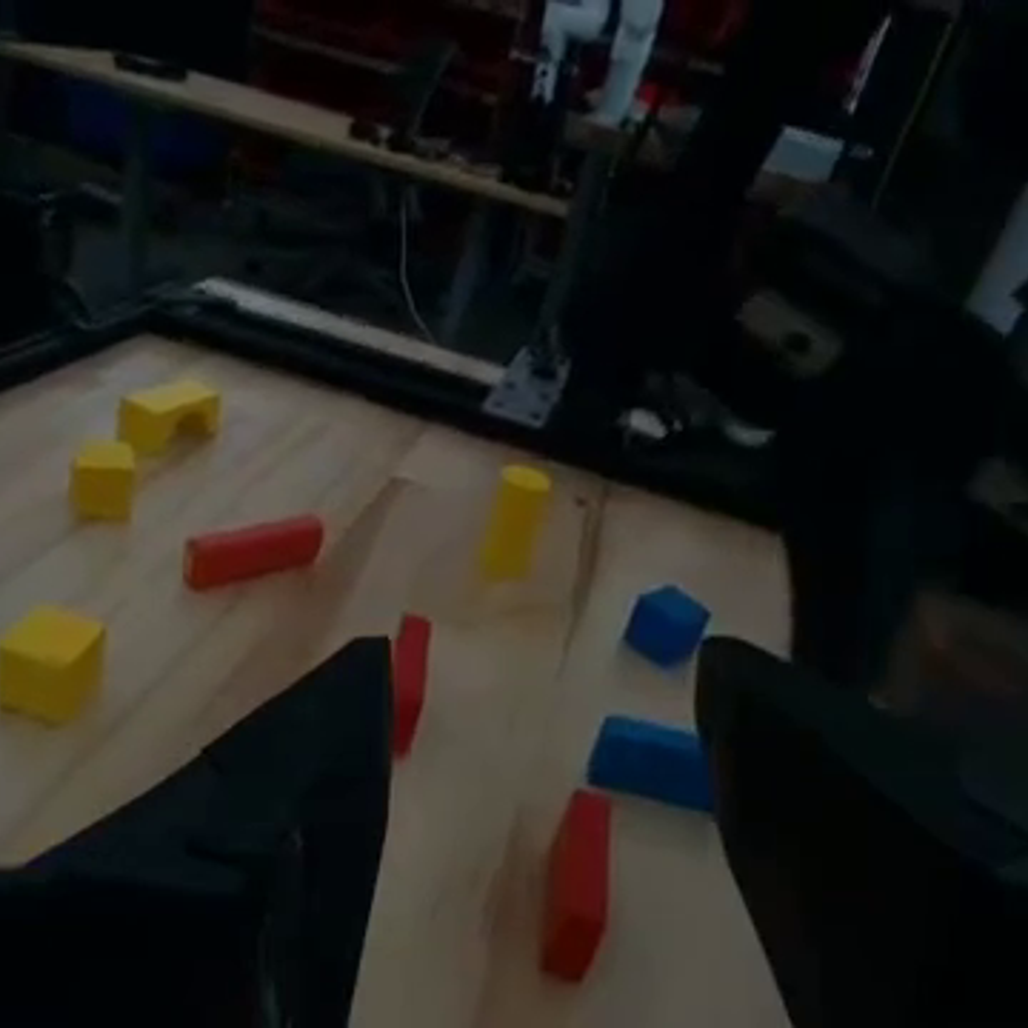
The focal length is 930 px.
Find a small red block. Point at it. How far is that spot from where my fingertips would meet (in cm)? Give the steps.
Where the fingertips would meet: at (548, 684), depth ≈ 11.0 cm
Small red block: at (269, 546), depth ≈ 47.5 cm
Forward = object depth − fingertip depth = 47.5 − 11.0 = 36.5 cm
Right of the fingertips ≈ -10.9 cm
Down from the fingertips ≈ -0.7 cm
Straight-line distance = √(forward² + right² + down²) = √(36.5² + (-10.9)² + (-0.7)²) = 38.1 cm
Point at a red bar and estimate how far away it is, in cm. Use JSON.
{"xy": [415, 629], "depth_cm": 41.7}
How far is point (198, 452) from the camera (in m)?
0.588
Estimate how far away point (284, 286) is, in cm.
345.9
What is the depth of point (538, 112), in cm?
264.9
